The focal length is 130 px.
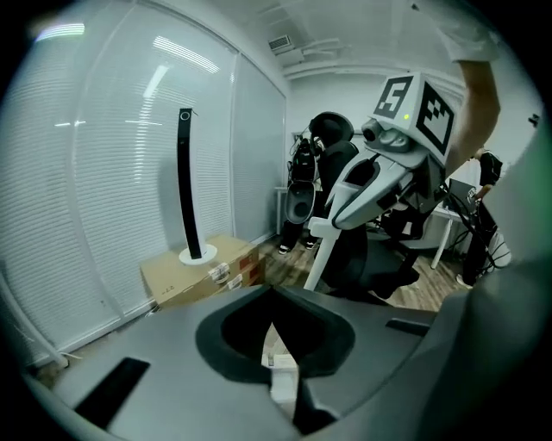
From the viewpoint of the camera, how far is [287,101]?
1.905m

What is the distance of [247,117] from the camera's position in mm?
1201

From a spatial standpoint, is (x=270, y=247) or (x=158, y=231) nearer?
(x=158, y=231)

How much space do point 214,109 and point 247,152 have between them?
55.6 cm

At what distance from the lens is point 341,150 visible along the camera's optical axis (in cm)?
38.6

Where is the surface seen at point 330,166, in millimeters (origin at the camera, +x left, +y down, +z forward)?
(-235, -224, 491)

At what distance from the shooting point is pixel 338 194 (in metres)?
0.149

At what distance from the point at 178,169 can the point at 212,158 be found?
1.636 feet

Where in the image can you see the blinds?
[85, 172]

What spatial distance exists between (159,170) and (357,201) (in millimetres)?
1024

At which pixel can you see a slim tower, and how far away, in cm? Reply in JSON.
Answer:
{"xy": [187, 181], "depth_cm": 57.7}

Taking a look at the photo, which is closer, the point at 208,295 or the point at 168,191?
the point at 208,295

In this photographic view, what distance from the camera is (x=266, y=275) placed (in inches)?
46.11

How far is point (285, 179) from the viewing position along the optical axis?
7.145ft

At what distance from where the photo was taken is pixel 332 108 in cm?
169.1

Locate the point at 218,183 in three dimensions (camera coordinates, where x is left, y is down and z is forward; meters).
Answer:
(0.490, -0.335, 1.079)

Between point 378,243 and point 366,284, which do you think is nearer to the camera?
point 366,284

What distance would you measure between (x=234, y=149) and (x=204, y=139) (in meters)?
0.331

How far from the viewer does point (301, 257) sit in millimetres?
1489
